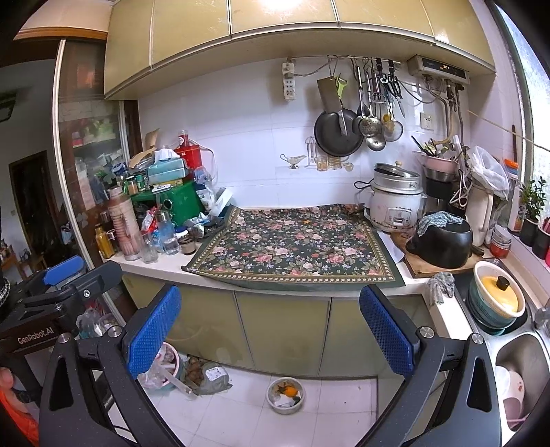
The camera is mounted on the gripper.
So how far away from us is point (266,56) in this picture? (Unit: millimeters) Return JSON.
Answer: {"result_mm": 730}
Could you estimate how far point (200,285) is from the camera? (Unit: millimeters) Return JSON.
Answer: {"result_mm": 697}
i need the depth for point (427,311)
(Unit: millimeters) Return JSON.
Answer: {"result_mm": 478}
